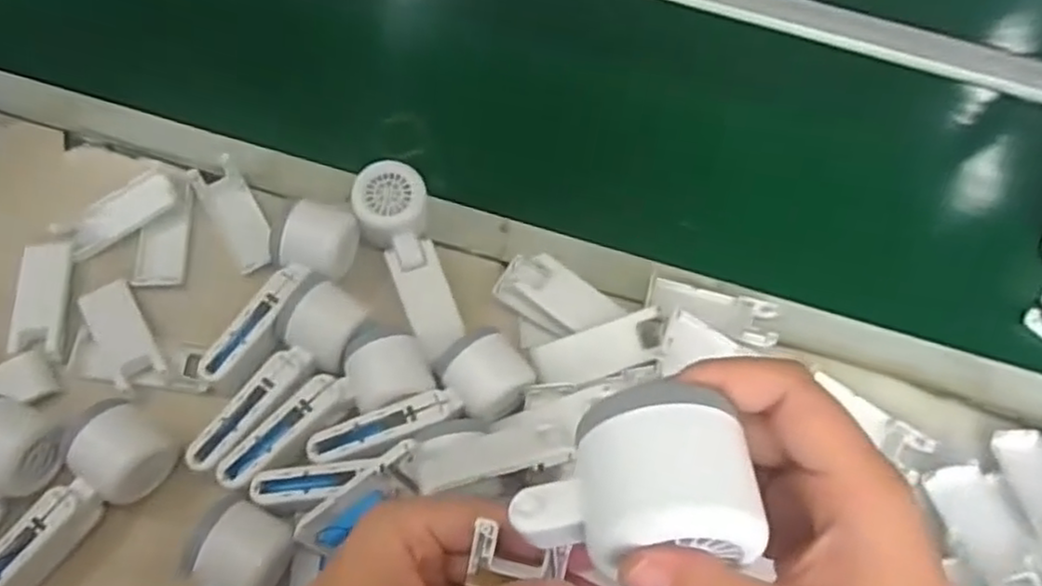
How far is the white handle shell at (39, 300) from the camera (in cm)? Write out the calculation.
Opposite edges: (67, 241), (52, 358)
Physical size ≈ 9.2 cm
Size in the image = √((67 - 52)² + (358 - 241)²) = 118 px
Focal length ≈ 700 px
Depth = focal length × physical size / size in the image = 700 × 9.2 / 118 = 54.6 cm
